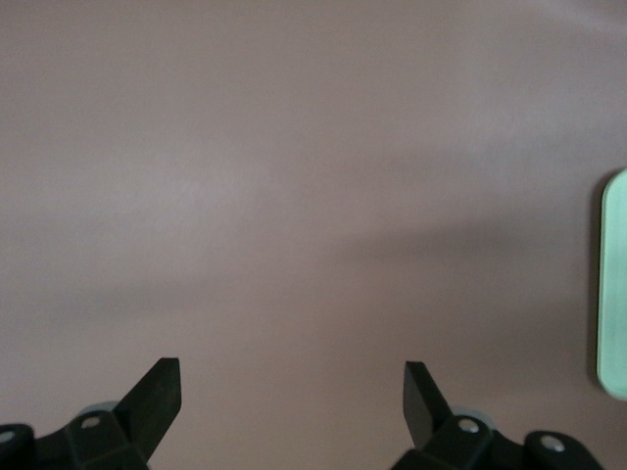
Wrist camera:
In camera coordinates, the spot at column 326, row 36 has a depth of 39.9 centimeters.
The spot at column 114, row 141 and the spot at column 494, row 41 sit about 42.4 centimeters from each other.
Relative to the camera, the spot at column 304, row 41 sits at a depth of 40.0 centimeters.
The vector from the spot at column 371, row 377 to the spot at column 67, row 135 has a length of 44.5 centimeters.
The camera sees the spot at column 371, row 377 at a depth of 45.3 centimeters.
